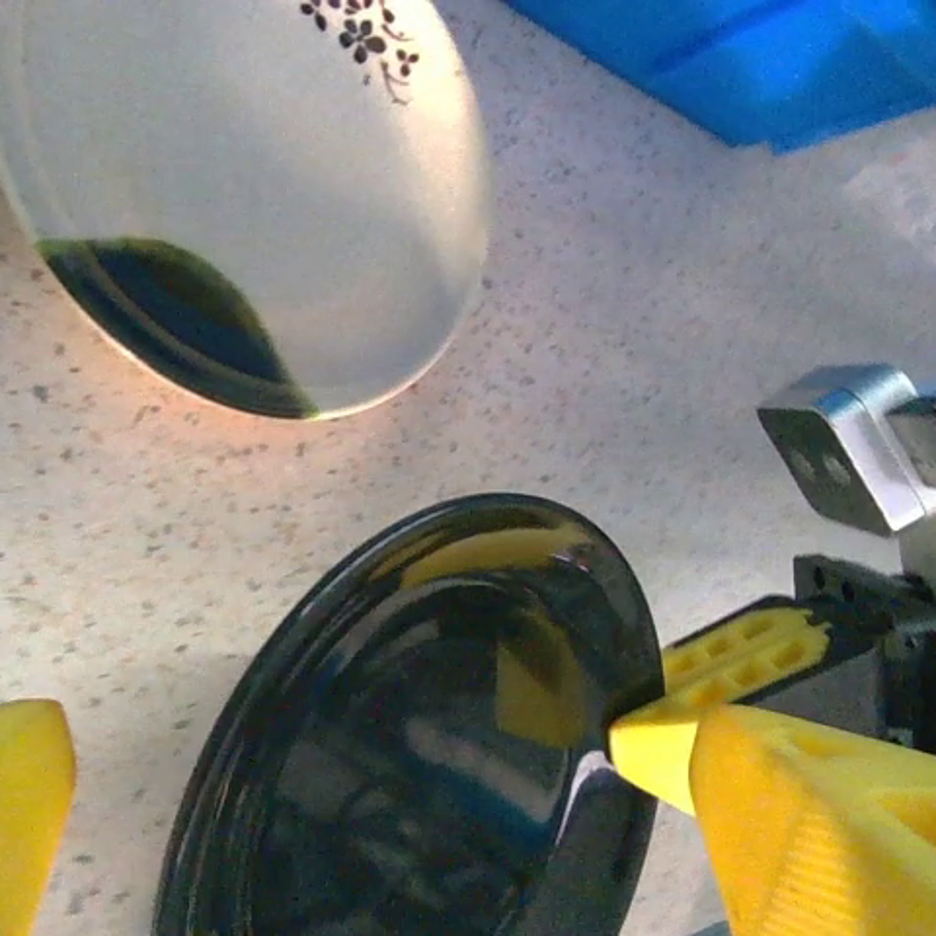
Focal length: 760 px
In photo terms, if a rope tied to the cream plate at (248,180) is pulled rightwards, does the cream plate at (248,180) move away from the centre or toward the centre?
Toward the centre
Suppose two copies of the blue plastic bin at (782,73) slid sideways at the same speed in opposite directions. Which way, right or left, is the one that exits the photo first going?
Right
